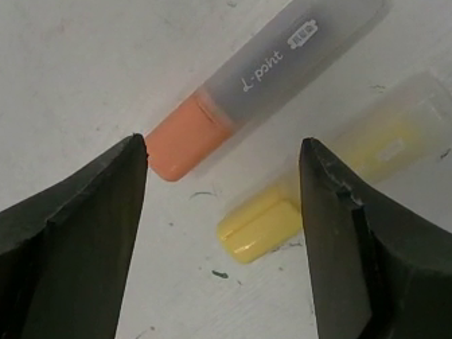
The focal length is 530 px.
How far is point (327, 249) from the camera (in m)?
0.104
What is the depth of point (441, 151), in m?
0.207
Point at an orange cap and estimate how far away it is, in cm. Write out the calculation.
Location: (194, 131)
Endpoints: (167, 117), (203, 159)
Span in pixels = sqrt((203 - 167)**2 + (159 - 117)**2) = 55 px
Actual span ~ 2.3 cm
Depth = focal length * actual span / span in pixels = 530 * 2.3 / 55 = 22.2 cm
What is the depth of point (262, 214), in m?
0.222
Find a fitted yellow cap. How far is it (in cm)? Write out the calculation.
Location: (265, 219)
Endpoints: (251, 198), (282, 242)
Span in pixels = sqrt((282 - 251)**2 + (242 - 198)**2) = 54 px
Actual span ~ 2.3 cm
Depth = focal length * actual span / span in pixels = 530 * 2.3 / 54 = 22.6 cm
